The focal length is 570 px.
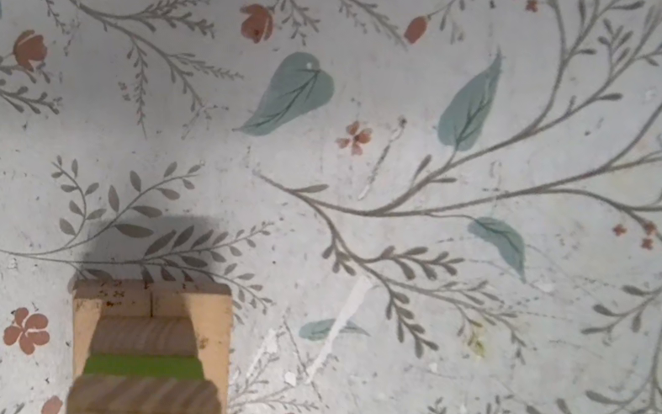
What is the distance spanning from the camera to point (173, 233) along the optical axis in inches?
7.66

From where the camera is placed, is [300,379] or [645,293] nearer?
[300,379]

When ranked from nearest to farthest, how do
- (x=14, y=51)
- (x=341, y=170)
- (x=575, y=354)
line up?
(x=14, y=51)
(x=341, y=170)
(x=575, y=354)

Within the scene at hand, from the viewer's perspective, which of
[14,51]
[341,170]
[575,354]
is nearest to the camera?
[14,51]

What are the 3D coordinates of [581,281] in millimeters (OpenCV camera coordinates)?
(81, 25, 238)

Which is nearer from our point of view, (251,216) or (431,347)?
(251,216)

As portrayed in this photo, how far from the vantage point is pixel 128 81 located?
18.5 centimetres

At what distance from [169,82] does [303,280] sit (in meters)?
0.081

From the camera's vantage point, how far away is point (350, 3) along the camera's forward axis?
205 millimetres

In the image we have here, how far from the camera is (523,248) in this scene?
0.231 m

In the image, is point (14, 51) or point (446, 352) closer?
point (14, 51)

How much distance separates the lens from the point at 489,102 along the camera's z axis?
22.2 centimetres

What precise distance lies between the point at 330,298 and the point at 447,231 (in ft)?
0.149

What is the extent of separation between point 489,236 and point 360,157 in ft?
0.172

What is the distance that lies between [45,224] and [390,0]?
0.449 feet

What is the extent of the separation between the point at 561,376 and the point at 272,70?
0.481ft

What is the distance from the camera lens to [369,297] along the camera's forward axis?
0.217 meters

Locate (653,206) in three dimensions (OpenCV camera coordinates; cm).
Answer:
(10.2, 0.1, 24.2)

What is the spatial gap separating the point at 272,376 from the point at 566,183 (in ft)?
0.387

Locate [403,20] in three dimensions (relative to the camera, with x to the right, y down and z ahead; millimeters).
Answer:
(20, -58, 211)

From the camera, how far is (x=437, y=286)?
224 mm

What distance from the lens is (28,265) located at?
180 mm

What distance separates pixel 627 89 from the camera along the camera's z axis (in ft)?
0.770
